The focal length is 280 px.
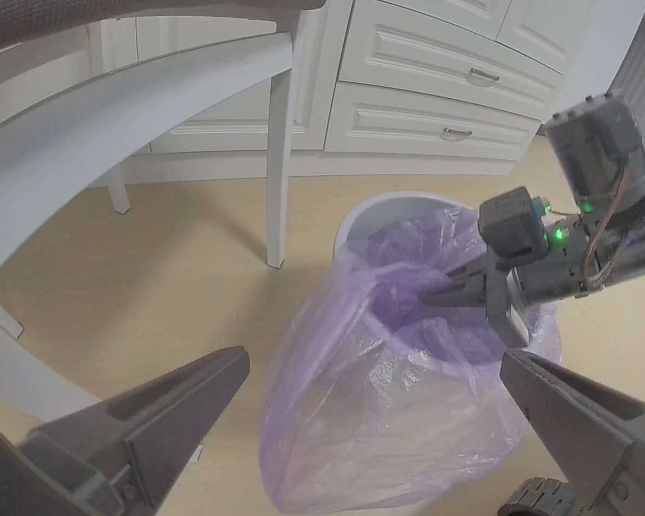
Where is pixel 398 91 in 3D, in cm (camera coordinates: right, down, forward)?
(16.9, -38.9, 56.5)

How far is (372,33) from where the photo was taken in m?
0.447

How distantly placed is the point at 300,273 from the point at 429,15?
601 millimetres

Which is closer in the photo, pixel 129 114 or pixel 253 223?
pixel 129 114

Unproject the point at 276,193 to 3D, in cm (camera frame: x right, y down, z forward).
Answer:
(-6.6, -9.0, 39.3)

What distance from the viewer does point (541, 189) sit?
0.904 m

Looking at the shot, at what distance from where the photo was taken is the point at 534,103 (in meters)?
0.651

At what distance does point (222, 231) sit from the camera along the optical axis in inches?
22.11

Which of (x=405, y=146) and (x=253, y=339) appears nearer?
(x=253, y=339)

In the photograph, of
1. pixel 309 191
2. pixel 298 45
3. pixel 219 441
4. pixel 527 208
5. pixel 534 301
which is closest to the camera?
pixel 527 208

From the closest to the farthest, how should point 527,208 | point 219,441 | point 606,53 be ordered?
point 527,208
point 219,441
point 606,53

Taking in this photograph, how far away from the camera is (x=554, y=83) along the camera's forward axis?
0.599 metres

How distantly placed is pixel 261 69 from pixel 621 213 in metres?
0.298

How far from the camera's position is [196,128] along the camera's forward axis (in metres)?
0.541

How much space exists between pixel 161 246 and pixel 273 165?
309 millimetres

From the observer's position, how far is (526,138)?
777 millimetres

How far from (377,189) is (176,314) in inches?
22.06

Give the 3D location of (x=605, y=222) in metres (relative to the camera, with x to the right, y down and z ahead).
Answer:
(0.173, -0.016, 0.118)

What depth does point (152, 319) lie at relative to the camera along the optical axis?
423 mm

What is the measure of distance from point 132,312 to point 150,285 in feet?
0.181

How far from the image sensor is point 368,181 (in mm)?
749

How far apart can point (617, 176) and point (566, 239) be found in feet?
0.181

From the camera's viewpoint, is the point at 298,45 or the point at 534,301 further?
the point at 298,45
